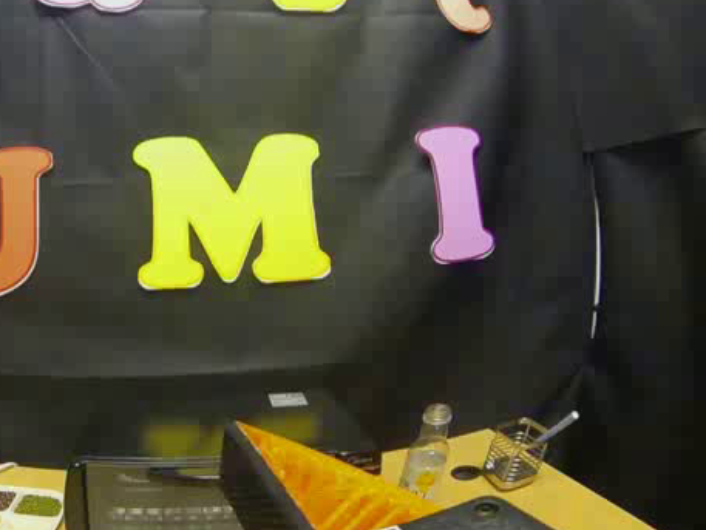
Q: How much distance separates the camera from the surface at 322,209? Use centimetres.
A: 85.7 cm.
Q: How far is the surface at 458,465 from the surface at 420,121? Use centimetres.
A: 69.1 cm.
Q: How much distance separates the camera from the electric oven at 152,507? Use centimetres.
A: 41.3 cm.
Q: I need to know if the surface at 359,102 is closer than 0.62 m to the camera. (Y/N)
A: N.
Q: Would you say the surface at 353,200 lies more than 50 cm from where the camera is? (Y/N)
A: Y.
